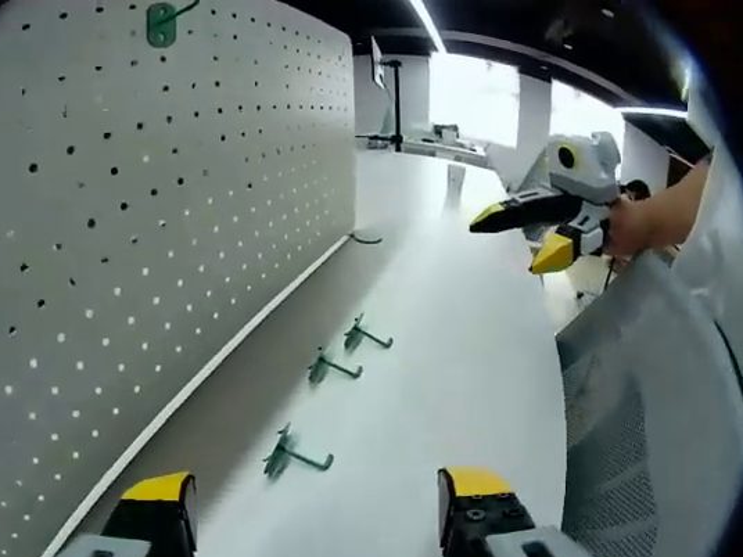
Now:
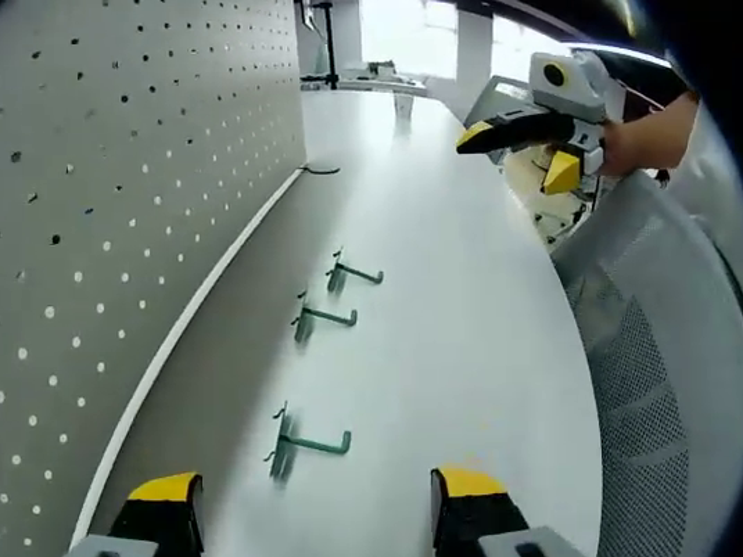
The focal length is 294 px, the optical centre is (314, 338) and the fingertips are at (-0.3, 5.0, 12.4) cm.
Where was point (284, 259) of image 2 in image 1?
[310, 320]
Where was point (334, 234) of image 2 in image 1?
[360, 302]
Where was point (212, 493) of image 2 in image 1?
[205, 498]
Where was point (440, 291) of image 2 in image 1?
[440, 360]
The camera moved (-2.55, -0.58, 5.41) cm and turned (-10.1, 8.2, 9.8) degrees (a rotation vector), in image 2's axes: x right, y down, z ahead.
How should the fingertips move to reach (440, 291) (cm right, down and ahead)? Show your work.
In image 1: (440, 360)
Lens distortion: small
Corrected for the turn = (440, 360) rotated by (10.1, -8.2, -9.8) degrees = (391, 291)
Shift in x = 391 - 440 = -49 px
Pixels from centre = 391 - 314 = 77 px
Depth = (focal length * move right - pixels from centre * move ahead) / shift = (294 * (-2.55) - 77 * 5.41) / (-49) = (-749.7 - 416.57) / (-49) = -1166.27 / (-49) = 23.8 cm
Right of the camera ≈ 11.0 cm
Down from the camera ≈ -4.1 cm
Offset = (right, down, depth) - fingertips = (11.0, -4.1, 23.8) - (-0.3, 5.0, 12.4) = (11.3, -9.1, 11.4) cm
Between the fingers? no
